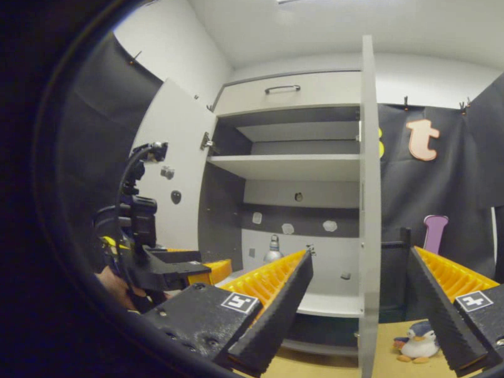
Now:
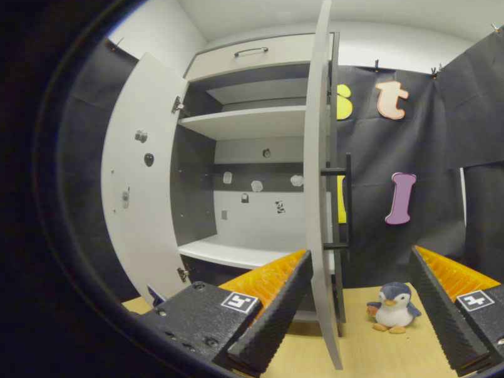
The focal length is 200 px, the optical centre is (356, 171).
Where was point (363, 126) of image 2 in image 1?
[395, 168]
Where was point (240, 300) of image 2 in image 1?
on the gripper
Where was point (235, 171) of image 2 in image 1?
[265, 212]
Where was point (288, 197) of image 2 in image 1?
[320, 241]
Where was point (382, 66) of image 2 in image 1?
[412, 103]
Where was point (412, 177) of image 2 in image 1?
[444, 219]
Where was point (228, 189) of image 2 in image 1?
[257, 228]
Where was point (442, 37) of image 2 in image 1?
[471, 68]
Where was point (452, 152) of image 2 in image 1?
[483, 191]
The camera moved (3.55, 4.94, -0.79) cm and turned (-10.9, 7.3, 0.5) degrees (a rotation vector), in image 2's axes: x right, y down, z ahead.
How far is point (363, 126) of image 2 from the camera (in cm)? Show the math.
Match in image 1: (395, 168)
Lens distortion: too large to triangulate
Depth ≈ 103.0 cm
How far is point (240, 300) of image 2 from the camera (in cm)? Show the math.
Match in image 1: it moves with the camera, so can't triangulate
Depth ≈ 6.0 cm
